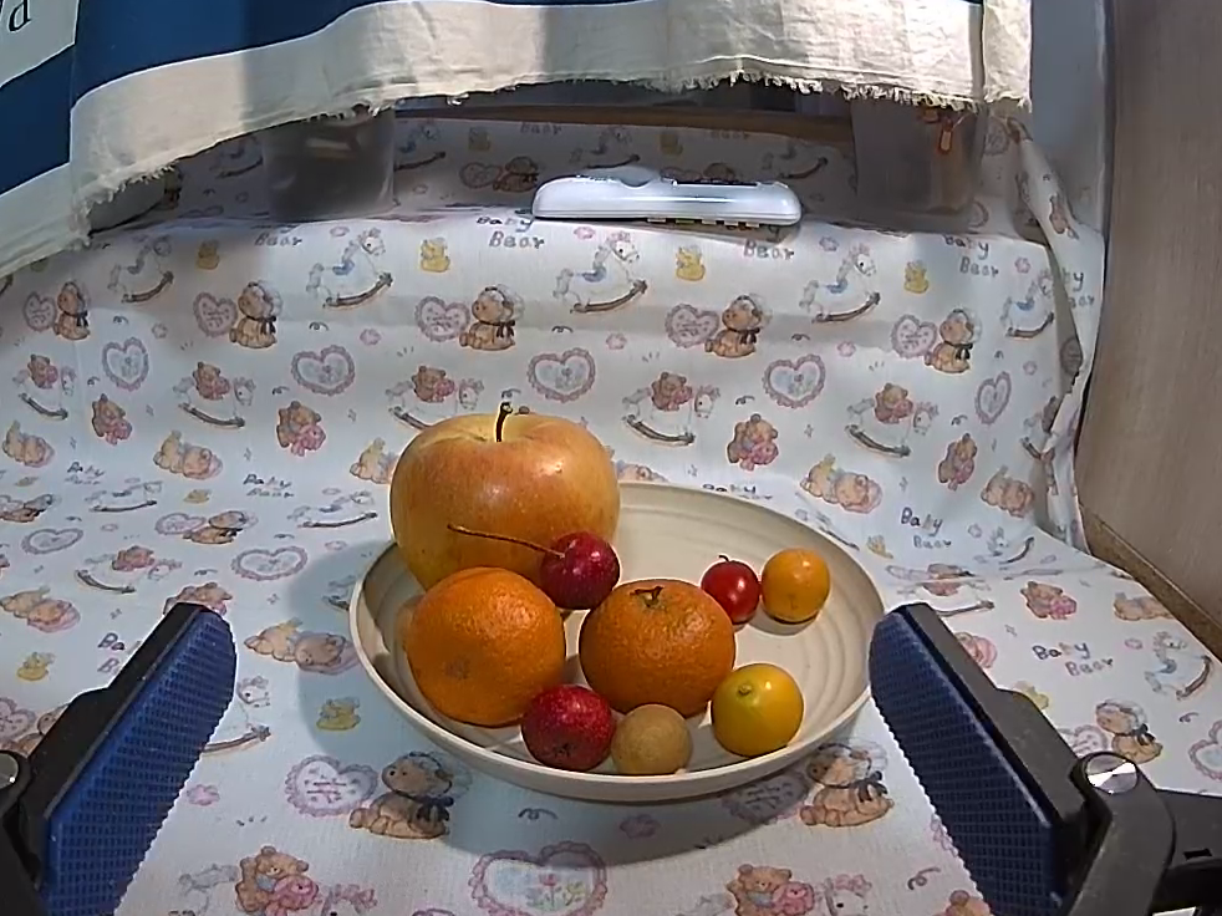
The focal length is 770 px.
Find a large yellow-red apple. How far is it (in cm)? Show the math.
Pixel: (524, 477)
Opposite edges: (390, 502), (617, 486)
Apparent span = √((617 - 390)² + (502 - 486)²) = 228 px
Actual span ≈ 8.2 cm
Depth = focal length · actual span / apparent span = 770 · 8.2 / 228 = 27.7 cm
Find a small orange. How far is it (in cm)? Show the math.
Pixel: (482, 639)
Opposite edges: (430, 588), (533, 697)
Apparent span = √((533 - 430)² + (697 - 588)²) = 150 px
Actual span ≈ 4.6 cm
Depth = focal length · actual span / apparent span = 770 · 4.6 / 150 = 23.6 cm
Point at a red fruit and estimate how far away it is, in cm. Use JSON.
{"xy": [565, 723], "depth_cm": 20.3}
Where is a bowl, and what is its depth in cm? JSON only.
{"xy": [668, 527], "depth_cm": 34.8}
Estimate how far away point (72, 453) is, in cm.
43.2
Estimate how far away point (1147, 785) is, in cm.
5.4
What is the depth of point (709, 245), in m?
0.389
